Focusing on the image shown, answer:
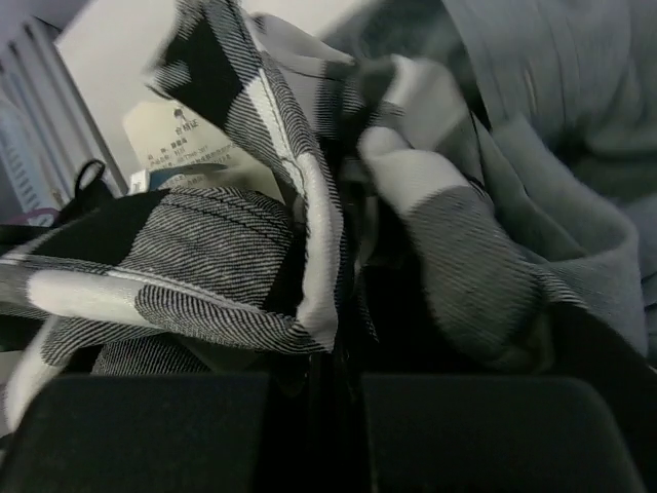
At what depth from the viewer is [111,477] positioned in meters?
0.029

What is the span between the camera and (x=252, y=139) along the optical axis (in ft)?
0.333

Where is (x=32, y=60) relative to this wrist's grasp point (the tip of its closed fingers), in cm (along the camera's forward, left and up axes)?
(28.1, 32.3, 22.6)

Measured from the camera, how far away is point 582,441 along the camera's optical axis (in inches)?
1.19

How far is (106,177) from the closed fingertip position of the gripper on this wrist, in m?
0.345

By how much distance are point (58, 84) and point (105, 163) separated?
0.110m

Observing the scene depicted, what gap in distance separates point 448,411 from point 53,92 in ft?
1.718

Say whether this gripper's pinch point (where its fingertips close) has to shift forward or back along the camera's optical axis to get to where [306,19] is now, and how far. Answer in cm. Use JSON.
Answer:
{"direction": "forward", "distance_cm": 17.1}

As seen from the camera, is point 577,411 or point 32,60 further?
point 32,60

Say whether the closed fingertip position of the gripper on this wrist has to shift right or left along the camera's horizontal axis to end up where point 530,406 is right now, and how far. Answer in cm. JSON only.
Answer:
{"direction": "right", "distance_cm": 1.8}

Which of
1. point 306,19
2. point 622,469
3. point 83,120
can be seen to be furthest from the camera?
point 83,120

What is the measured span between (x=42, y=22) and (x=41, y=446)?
1.882 ft

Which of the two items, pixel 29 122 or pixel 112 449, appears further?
pixel 29 122

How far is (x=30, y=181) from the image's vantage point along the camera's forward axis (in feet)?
1.436

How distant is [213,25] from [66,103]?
41.1cm

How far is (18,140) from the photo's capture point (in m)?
0.441

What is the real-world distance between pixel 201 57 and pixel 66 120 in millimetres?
404

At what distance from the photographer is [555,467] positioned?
0.029 m

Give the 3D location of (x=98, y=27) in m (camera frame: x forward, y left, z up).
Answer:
(0.401, 0.237, 0.225)

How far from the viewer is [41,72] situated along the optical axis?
426 mm

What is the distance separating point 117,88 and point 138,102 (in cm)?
3.2

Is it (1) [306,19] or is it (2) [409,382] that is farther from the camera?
(1) [306,19]

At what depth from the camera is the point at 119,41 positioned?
39.1 centimetres

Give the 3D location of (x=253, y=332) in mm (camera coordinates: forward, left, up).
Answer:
(78, 15, -16)

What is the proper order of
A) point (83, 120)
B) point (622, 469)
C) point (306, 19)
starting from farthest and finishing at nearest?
point (83, 120)
point (306, 19)
point (622, 469)

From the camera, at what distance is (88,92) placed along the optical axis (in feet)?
1.333

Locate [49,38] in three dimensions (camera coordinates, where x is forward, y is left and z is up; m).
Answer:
(0.431, 0.306, 0.230)
